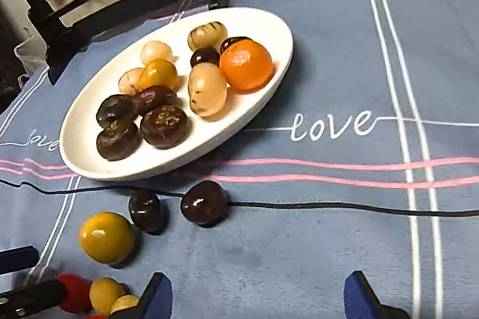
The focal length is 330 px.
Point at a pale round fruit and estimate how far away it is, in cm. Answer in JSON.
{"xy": [208, 88], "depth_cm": 25.5}
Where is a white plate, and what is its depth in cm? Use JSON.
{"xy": [79, 131], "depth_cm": 32.1}
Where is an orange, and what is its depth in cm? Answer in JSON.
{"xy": [244, 63], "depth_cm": 26.4}
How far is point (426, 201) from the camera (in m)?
0.181
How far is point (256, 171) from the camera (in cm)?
24.0
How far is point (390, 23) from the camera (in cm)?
28.5
